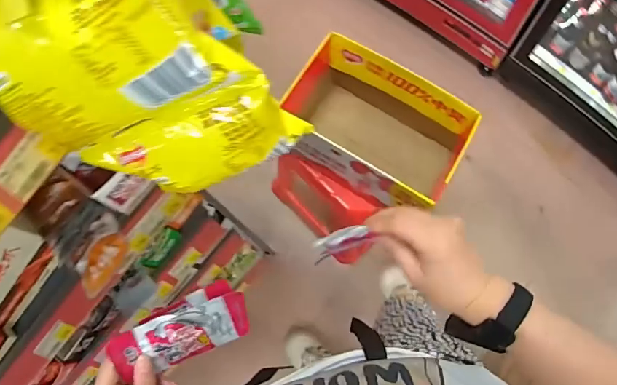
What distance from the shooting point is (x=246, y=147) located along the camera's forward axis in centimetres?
27.2

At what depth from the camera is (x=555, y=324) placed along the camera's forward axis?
0.338 m

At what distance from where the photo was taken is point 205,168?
0.904ft

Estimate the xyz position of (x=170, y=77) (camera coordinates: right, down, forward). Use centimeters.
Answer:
(-6.0, -4.9, 18.3)

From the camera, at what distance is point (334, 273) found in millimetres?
1385

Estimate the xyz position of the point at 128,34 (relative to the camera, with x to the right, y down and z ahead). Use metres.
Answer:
(-0.071, -0.061, 0.157)

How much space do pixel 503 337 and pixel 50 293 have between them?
46.5 cm

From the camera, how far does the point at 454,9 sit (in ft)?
4.213

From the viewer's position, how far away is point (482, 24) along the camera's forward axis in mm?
1247

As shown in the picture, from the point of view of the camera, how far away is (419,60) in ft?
5.113

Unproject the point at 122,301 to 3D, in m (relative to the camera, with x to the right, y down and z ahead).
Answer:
(-0.272, 0.170, 0.613)

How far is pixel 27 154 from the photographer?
0.241 m

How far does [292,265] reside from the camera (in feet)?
4.387
